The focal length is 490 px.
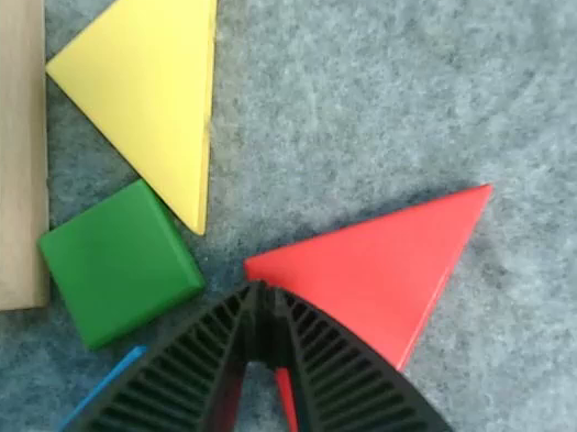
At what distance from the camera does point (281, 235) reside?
0.464 feet

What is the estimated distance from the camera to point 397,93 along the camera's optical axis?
5.61 inches

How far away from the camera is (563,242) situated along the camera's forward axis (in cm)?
13.2

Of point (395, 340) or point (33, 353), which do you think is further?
point (33, 353)

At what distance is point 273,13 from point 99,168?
7.1 cm

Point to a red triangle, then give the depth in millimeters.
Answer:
(386,263), 127 millimeters

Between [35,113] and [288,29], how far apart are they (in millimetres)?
79

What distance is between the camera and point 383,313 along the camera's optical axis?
4.92 inches

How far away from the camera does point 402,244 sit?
0.13 m

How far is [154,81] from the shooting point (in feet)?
0.46

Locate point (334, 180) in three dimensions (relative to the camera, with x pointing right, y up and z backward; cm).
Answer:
(1.3, 1.0, -14.2)

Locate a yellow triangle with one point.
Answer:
[150, 76]

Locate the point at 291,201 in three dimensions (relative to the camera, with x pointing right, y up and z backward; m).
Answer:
(0.001, 0.004, -0.142)

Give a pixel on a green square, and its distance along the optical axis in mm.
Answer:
[121,261], 136 mm

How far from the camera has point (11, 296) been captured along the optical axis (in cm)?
13.8

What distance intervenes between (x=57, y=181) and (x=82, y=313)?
0.04 metres

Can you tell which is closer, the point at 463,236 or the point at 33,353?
the point at 463,236

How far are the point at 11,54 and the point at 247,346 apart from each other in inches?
4.52

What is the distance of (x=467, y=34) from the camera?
5.60 inches
